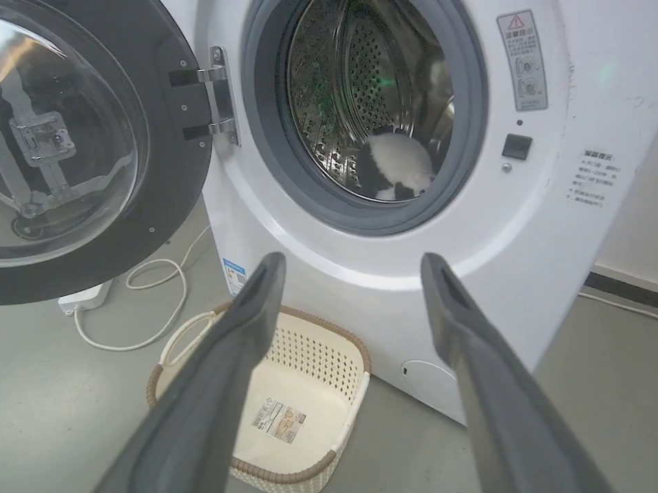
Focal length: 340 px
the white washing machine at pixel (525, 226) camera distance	12.6 in
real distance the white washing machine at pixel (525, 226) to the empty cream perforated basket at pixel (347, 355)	13.9 in
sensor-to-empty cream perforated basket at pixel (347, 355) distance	22.0 in
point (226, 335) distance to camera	3.1 in
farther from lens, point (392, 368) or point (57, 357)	Point (57, 357)
